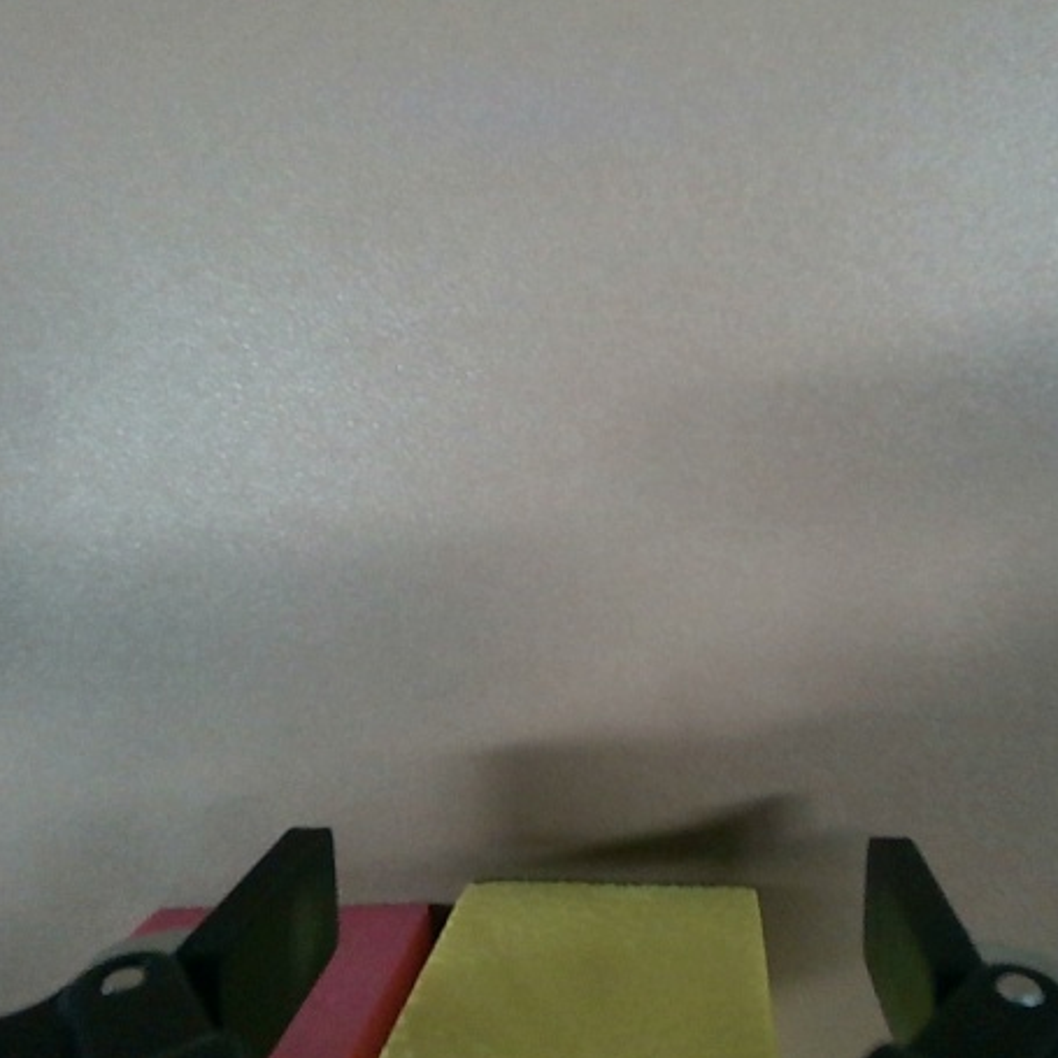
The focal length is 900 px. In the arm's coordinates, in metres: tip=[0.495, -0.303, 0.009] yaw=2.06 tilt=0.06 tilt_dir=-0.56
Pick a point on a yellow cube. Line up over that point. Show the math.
Yellow cube: at (584, 987)
Going straight down, the gripper lands at: (610, 843)
Offset right in the picture: about -0.001 m
Offset up in the picture: about -0.011 m
Picture right, in the arm's axes = (cos(yaw), sin(yaw)) = (cos(2.06), sin(2.06)) = (-0.470, 0.883)
Picture up, in the arm's axes = (-sin(yaw), cos(yaw)) = (-0.883, -0.470)
Move = offset right * picture right + offset up * picture up = -0.001 * (-0.470, 0.883) + (-0.011) * (-0.883, -0.470) = (0.010, 0.004) m
Target = tip + move = (0.495, -0.303) + (0.010, 0.004) = (0.505, -0.299) m
Length of the move = sqrt(0.010^2 + 0.004^2) = 0.011 m
Lined up already (within 0.02 m)? 0.011 < 0.02, so yes
